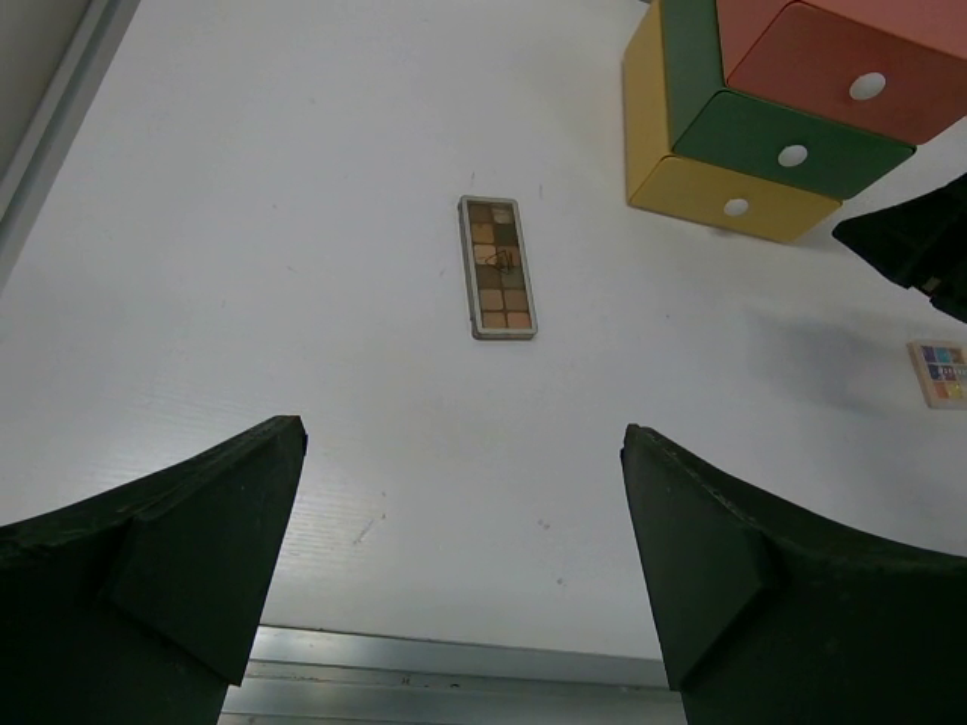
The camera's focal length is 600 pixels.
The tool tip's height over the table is 275 millimetres.
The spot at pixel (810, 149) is 120 millimetres above the table.
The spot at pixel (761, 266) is 0 millimetres above the table.
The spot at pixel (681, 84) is 104 millimetres above the table.
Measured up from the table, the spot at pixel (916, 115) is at 175 millimetres.
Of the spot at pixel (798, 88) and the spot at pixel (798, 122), the spot at pixel (798, 122) is lower.
